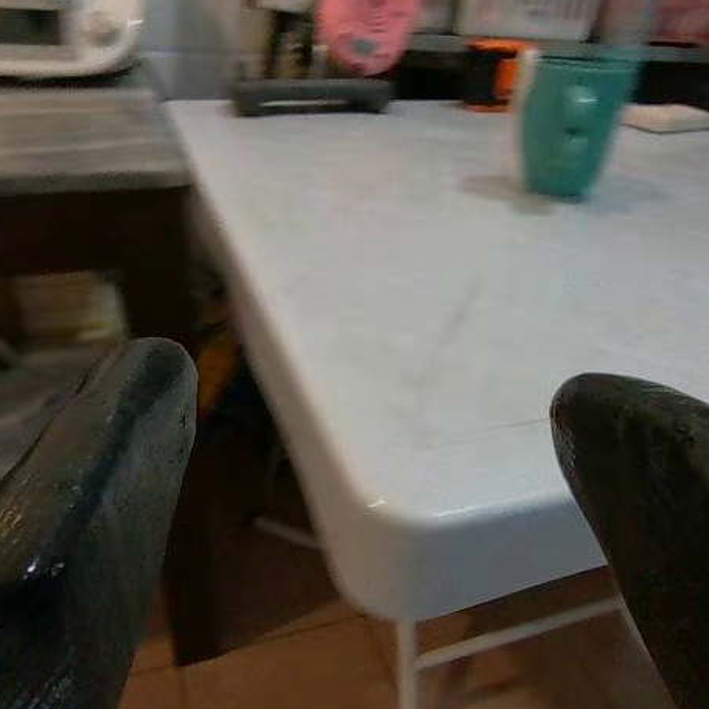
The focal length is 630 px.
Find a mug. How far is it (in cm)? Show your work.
Location: (572, 98)
Opposite edges: (517, 124), (614, 129)
Size in the image = sqrt((614 - 517)^2 + (129 - 124)^2) = 97 px
Actual size ≈ 6.8 cm
Depth = focal length * actual size / size in the image = 630 * 6.8 / 97 = 44.2 cm
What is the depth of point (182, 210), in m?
0.538
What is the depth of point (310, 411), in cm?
24.2
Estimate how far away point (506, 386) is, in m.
0.252
